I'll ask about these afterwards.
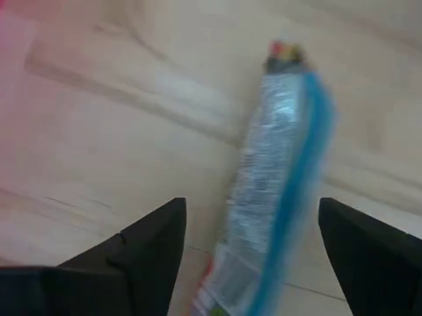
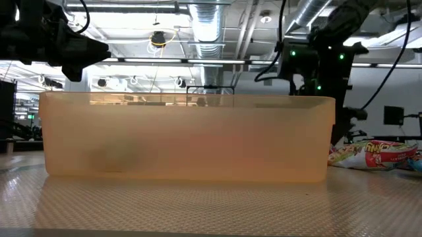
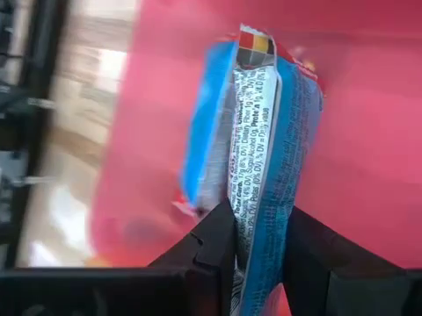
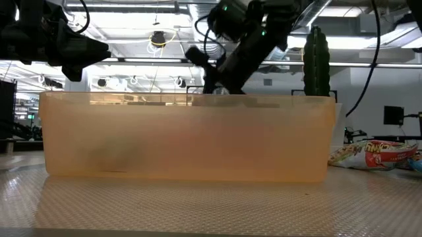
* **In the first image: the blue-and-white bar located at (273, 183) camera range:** 10.0 cm.
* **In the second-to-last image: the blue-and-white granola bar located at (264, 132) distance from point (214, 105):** 11.1 cm.
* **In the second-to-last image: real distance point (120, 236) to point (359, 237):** 15.4 cm.
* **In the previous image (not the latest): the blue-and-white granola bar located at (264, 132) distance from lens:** 7.5 cm.
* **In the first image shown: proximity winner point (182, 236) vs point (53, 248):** Point (182, 236).
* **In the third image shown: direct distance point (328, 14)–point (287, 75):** 12.7 cm.
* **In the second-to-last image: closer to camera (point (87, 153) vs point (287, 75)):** Point (287, 75).
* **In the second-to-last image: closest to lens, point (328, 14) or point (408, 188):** Point (408, 188).
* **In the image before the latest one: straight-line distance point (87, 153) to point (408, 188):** 30.8 cm.
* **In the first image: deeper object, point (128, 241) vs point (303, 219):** Point (303, 219).
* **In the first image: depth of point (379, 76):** 12.2 cm.
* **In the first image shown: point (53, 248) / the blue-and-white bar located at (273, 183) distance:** 9.6 cm.
